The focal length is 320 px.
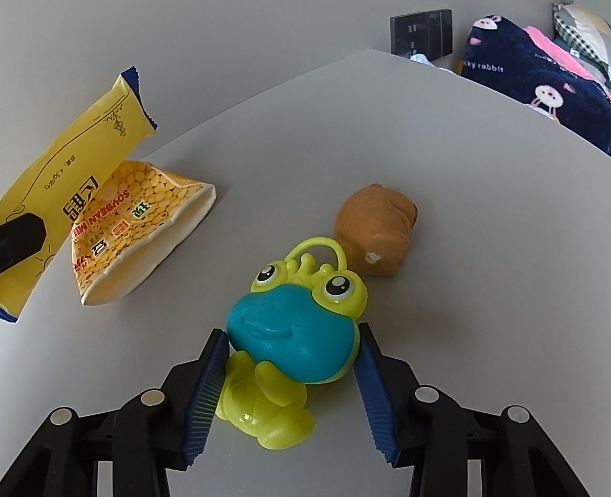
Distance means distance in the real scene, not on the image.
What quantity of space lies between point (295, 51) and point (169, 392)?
0.323 m

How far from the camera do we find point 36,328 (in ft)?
0.507

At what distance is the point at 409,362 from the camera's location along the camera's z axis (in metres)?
0.125

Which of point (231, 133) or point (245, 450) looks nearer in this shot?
point (245, 450)

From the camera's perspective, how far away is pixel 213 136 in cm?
25.1

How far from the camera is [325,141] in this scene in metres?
0.225

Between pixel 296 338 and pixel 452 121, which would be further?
pixel 452 121

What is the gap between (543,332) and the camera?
0.395 ft

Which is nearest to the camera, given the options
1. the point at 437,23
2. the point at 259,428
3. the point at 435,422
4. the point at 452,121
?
the point at 435,422

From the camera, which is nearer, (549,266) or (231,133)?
(549,266)

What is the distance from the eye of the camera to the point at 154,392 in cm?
7.4

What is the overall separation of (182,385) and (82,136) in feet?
0.420

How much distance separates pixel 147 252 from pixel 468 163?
8.32 inches

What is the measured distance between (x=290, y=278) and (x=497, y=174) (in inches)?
6.42

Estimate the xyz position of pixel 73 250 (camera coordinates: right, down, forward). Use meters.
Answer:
(-0.143, 0.000, 0.161)

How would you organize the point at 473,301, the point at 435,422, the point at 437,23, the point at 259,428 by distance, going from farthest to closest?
the point at 437,23 > the point at 473,301 > the point at 259,428 > the point at 435,422

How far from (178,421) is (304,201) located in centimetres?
14.3

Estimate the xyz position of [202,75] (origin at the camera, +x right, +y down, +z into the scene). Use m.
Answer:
(-0.089, -0.153, 0.243)

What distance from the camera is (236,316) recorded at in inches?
4.49

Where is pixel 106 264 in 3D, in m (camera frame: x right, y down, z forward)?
(-0.110, 0.009, 0.154)

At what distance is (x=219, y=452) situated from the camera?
110mm

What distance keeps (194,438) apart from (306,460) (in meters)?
0.056

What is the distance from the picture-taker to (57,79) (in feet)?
0.523
